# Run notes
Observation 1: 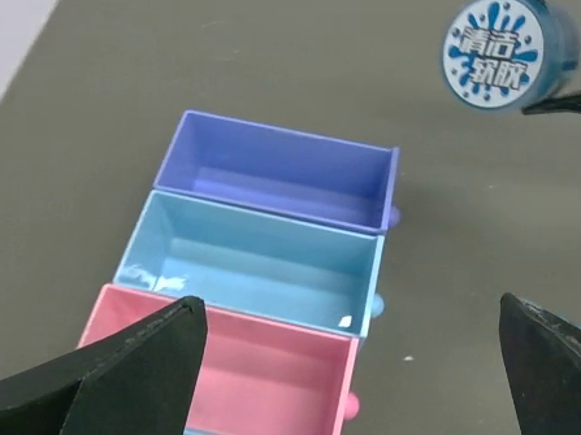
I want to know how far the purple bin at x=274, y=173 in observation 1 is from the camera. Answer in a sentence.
From where the picture was taken, the purple bin at x=274, y=173 in observation 1 is about 44.7 centimetres away.

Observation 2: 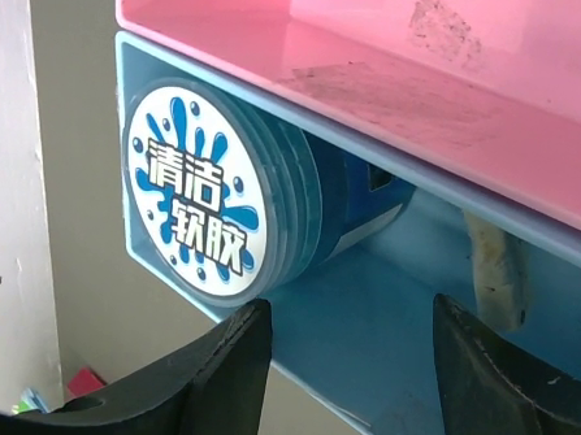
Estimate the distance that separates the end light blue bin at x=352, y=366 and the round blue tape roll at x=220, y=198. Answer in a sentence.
Between the end light blue bin at x=352, y=366 and the round blue tape roll at x=220, y=198, the distance is 6.2 centimetres.

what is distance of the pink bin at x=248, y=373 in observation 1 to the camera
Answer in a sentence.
Looking through the camera, the pink bin at x=248, y=373 in observation 1 is about 38.1 centimetres away.

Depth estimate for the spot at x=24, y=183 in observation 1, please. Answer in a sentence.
Looking through the camera, the spot at x=24, y=183 in observation 1 is about 45.9 centimetres away.

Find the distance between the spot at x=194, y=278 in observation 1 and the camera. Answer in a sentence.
The range from the camera to the spot at x=194, y=278 in observation 1 is 41.5 centimetres.

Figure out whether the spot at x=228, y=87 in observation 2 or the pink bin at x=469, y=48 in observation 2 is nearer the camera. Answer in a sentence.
Comparing the pink bin at x=469, y=48 in observation 2 and the spot at x=228, y=87 in observation 2, the smaller distance from the camera belongs to the spot at x=228, y=87 in observation 2.

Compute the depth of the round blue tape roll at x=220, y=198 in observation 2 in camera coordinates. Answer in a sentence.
From where the picture was taken, the round blue tape roll at x=220, y=198 in observation 2 is about 13.5 centimetres away.

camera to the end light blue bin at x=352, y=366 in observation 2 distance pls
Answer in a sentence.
The photo places the end light blue bin at x=352, y=366 in observation 2 at a depth of 14.7 centimetres.

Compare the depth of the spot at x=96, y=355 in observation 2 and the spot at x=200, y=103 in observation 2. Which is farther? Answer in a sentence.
Comparing the spot at x=200, y=103 in observation 2 and the spot at x=96, y=355 in observation 2, the more distant object is the spot at x=96, y=355 in observation 2.

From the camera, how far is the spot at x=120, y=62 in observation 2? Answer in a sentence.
The depth at the spot at x=120, y=62 in observation 2 is 14.8 centimetres.

